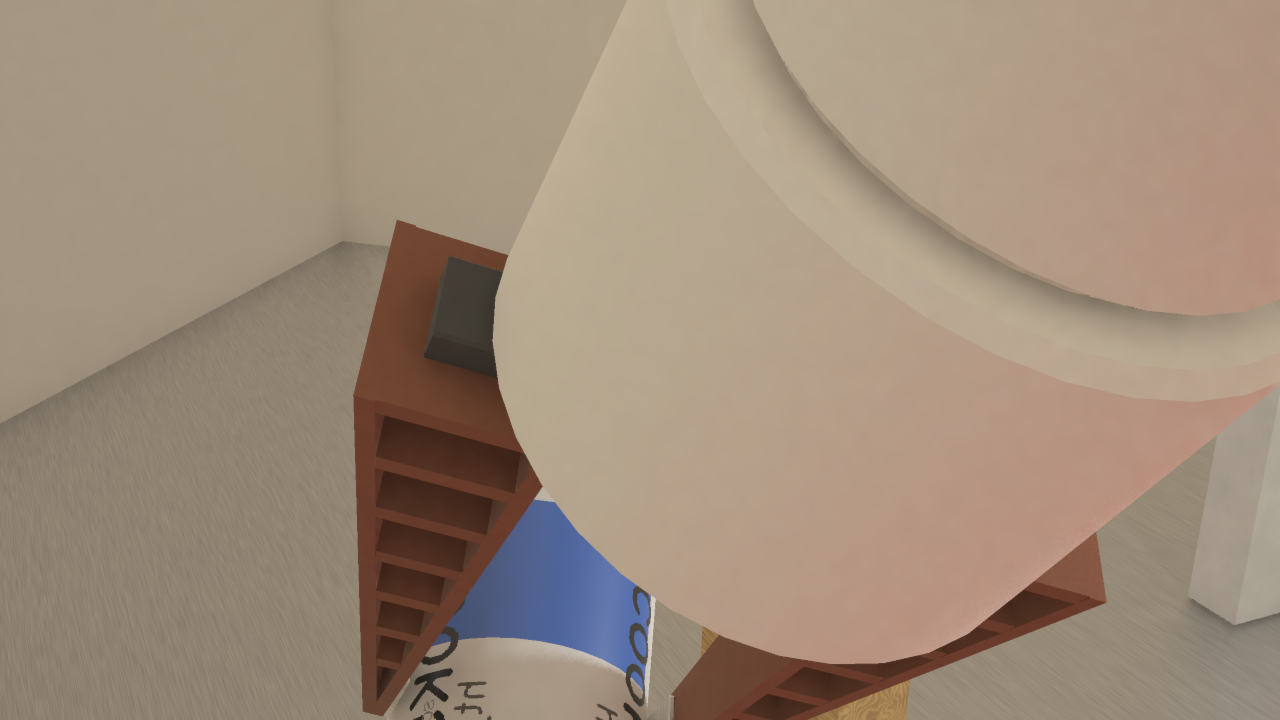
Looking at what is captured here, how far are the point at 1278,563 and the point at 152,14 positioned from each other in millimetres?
2569

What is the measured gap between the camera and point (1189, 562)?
248.3 cm

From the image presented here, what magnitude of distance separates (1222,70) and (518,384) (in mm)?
92

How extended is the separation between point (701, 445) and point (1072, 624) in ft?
7.445

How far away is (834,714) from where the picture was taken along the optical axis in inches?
67.72

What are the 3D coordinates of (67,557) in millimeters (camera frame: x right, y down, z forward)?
(-958, 330, 2393)

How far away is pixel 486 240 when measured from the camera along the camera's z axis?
4.105m

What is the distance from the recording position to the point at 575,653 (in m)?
0.276

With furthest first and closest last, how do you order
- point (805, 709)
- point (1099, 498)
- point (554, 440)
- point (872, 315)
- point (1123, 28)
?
1. point (805, 709)
2. point (554, 440)
3. point (1099, 498)
4. point (872, 315)
5. point (1123, 28)

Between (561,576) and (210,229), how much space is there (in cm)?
346.0

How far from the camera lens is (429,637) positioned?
24.6 cm

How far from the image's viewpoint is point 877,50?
0.401 ft

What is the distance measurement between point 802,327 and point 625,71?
3.4cm

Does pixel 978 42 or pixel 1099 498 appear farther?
pixel 1099 498

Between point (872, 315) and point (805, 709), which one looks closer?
point (872, 315)

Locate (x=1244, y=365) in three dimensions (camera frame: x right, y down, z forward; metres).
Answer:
(0.057, 0.001, 0.135)

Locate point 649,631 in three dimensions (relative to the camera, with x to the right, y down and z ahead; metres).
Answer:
(0.002, 0.057, 0.299)

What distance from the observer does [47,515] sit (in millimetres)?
2534

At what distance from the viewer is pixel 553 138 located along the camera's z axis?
12.942 ft

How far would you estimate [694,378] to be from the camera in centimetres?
14.6

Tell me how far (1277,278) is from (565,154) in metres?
0.077

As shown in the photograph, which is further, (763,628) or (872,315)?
(763,628)

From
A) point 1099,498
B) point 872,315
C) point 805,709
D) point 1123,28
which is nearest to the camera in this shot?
point 1123,28
